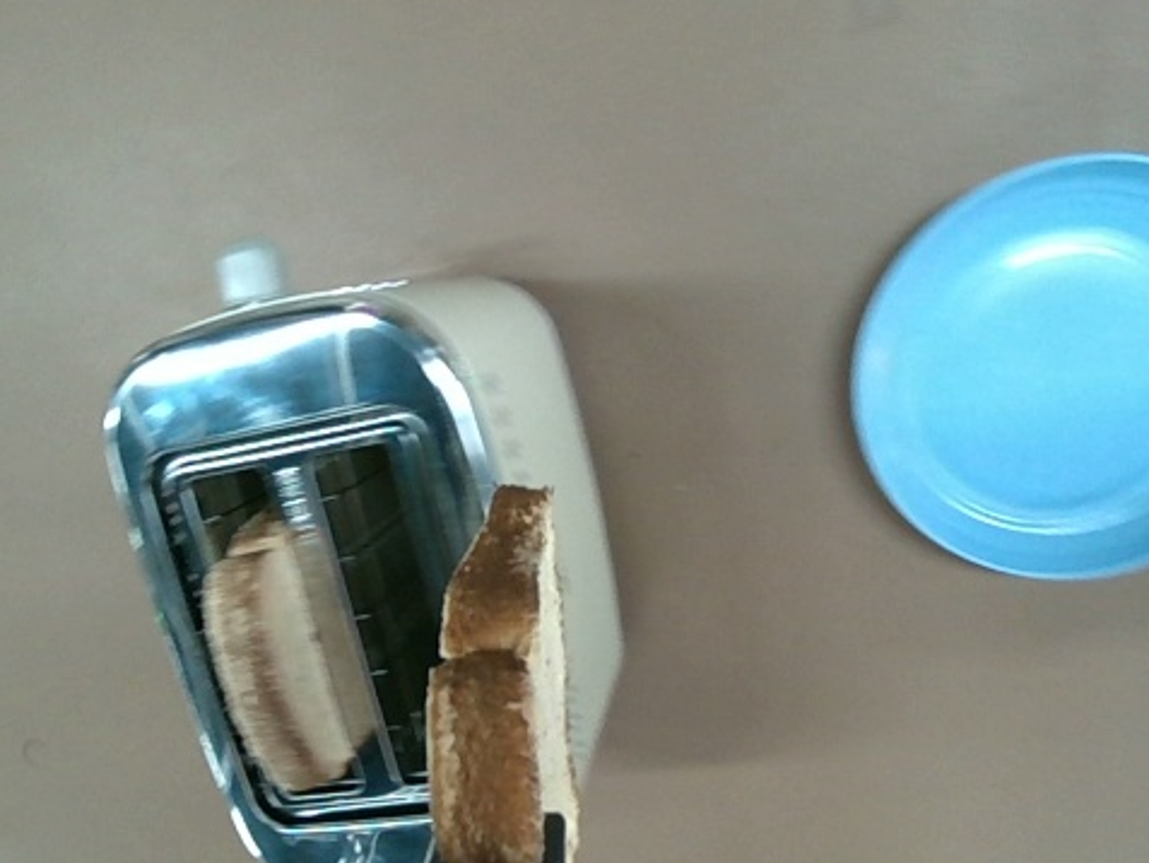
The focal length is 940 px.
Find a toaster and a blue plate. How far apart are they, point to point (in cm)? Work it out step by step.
Toaster: pixel (362, 413), depth ≈ 33.3 cm
Blue plate: pixel (1085, 370), depth ≈ 44.7 cm
Offset in the image plane ≈ 32.6 cm
Depth offset = 44.7 - 33.3 = 11.4 cm
Total distance = √(offset in the image plane² + depth offset²) = √(32.6² + 11.4²) = 34.5 cm
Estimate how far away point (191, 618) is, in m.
0.37
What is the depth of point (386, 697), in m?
0.38
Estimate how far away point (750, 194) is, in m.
0.46
